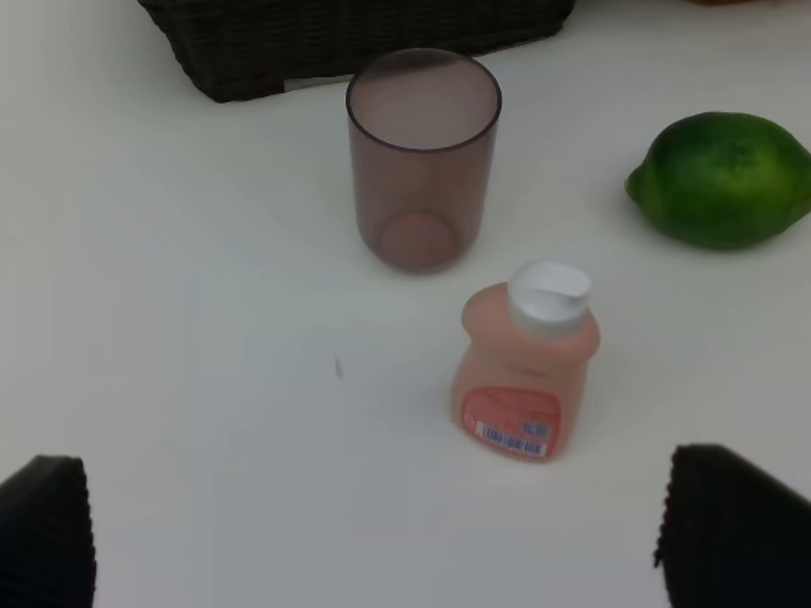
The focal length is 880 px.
1. Does the direction the gripper faces take it within 0.02 m of the cup at <423, 156>?
No.
2. Is the pink bottle at <527, 368> to the gripper's left or to its right?
Right.
3. Is the lime at <724, 180> positioned to the left or right of the gripper in this frame?
Right.
4. How far away does the lime at <724, 180> sit from the point where this was shot?
0.421 m.
5. How far is the pink bottle at <527, 368> beyond where the jaws currently end, along the gripper axis?
0.186 m.
